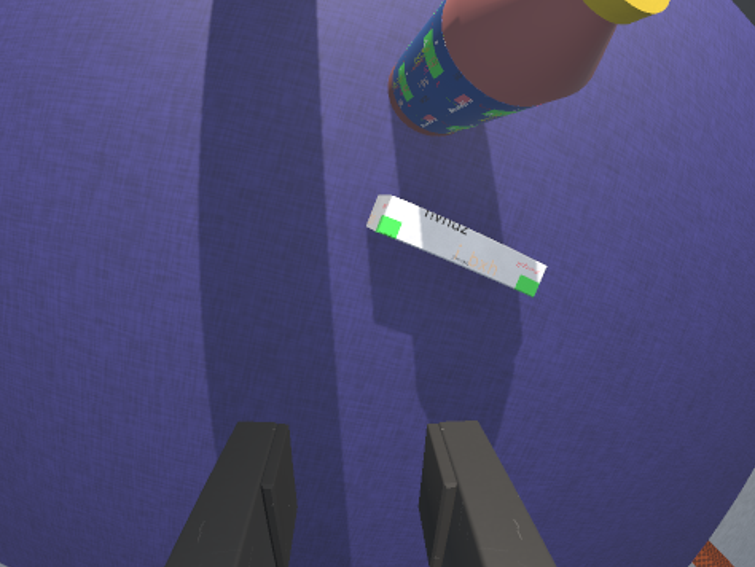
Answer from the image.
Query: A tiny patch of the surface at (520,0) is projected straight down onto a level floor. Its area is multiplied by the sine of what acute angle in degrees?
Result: 26
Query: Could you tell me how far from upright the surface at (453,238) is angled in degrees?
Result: 90
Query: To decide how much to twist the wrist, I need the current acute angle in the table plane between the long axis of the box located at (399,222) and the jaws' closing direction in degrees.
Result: 21
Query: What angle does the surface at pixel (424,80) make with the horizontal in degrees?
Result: 90
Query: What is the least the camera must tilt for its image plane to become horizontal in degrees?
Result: 16
